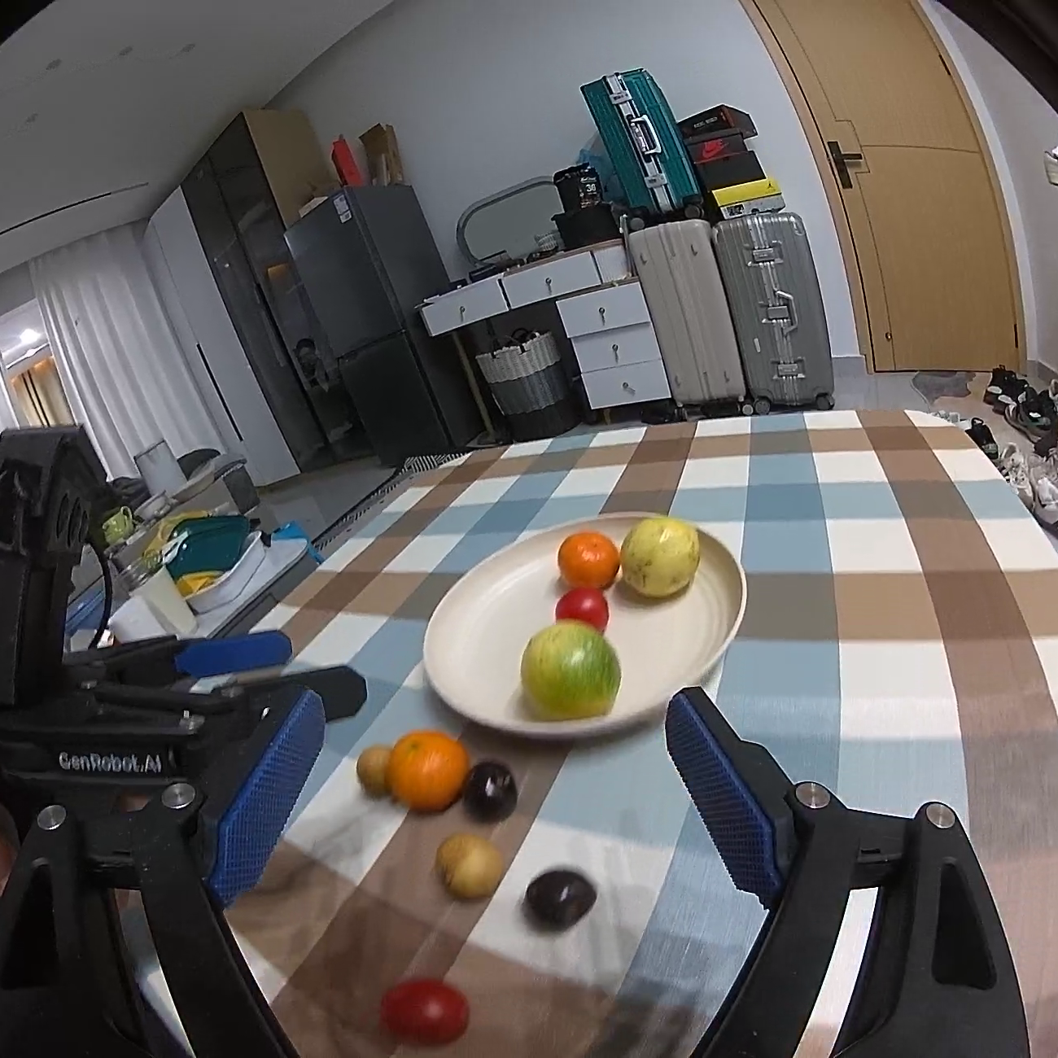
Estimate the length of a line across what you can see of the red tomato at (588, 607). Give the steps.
Physical span ≈ 3.2 cm
Endpoints: (559, 599), (608, 613)
Span in the image = √((608 − 559)² + (613 − 599)²) = 51 px
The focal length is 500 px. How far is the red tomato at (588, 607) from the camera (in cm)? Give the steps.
Distance from the camera = focal length × physical span / span in the image = 500 × 3.2 / 51 = 31.4 cm
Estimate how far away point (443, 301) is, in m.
2.421
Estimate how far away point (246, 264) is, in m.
2.837
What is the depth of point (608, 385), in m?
2.287
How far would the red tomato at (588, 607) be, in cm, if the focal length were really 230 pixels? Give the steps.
Distance from the camera = focal length × physical span / span in the image = 230 × 3.2 / 51 = 14.4 cm
